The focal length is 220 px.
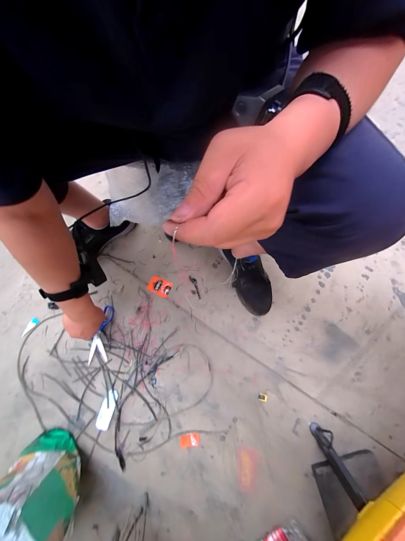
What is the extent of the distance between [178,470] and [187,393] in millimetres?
173

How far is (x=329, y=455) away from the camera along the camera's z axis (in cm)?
52.5

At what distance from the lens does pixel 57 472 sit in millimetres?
428

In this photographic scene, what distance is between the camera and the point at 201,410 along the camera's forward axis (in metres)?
0.59

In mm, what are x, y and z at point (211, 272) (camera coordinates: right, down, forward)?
(30, 7, 703)

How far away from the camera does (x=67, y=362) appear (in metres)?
0.62

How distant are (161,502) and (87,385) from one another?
1.108ft

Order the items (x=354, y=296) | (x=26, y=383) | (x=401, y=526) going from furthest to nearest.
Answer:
(x=354, y=296) > (x=26, y=383) > (x=401, y=526)

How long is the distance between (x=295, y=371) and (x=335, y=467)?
0.21m

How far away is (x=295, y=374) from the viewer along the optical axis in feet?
2.01

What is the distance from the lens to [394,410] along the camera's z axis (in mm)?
585

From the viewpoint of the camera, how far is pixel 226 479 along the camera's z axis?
543mm

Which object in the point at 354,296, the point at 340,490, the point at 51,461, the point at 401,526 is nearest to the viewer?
the point at 401,526

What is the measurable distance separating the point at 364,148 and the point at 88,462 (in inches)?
32.76

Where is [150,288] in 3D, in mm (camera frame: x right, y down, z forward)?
(-164, 58, 682)

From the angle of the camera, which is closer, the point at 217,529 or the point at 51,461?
the point at 51,461

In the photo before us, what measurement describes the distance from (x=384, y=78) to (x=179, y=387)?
692 millimetres

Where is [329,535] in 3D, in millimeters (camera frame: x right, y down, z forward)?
(291, 609, 500)

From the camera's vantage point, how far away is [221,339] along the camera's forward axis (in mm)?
637

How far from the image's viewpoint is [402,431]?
0.57 meters

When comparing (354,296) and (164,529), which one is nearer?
(164,529)

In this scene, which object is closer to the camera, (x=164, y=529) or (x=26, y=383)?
(x=164, y=529)

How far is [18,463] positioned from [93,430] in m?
0.15
